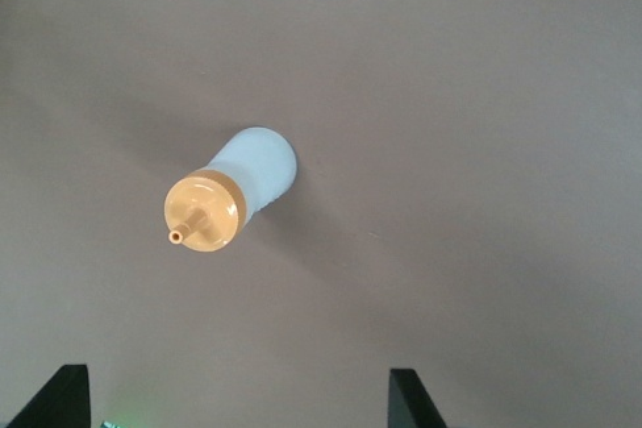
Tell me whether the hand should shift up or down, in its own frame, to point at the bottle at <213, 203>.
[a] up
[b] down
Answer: [a]
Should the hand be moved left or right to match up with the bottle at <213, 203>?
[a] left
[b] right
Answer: [a]
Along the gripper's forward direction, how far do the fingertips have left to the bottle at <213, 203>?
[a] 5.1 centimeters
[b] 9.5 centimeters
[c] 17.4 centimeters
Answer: [c]
